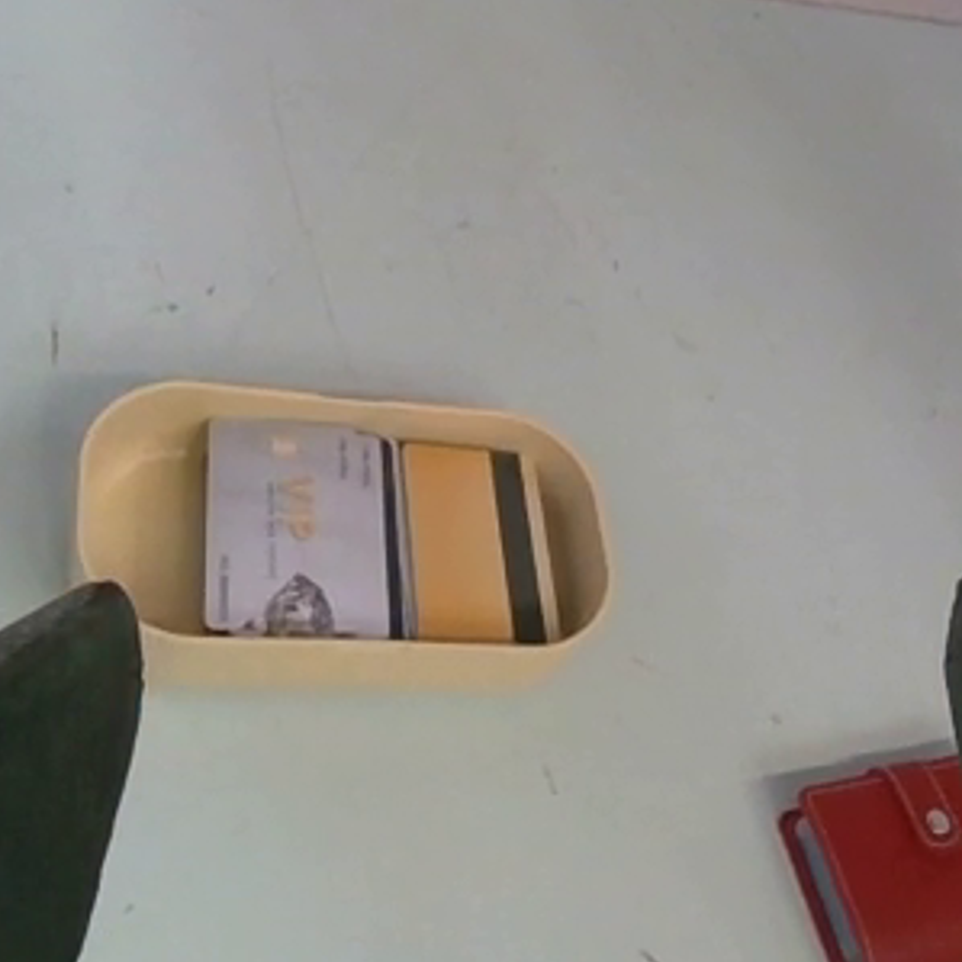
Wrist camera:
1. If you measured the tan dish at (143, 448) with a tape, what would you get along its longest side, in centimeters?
approx. 18.8 centimeters
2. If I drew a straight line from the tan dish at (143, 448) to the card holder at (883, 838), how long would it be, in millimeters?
approx. 303 millimeters
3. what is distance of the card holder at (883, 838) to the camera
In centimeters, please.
approx. 50.9 centimeters
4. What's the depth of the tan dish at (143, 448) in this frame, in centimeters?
approx. 48.7 centimeters
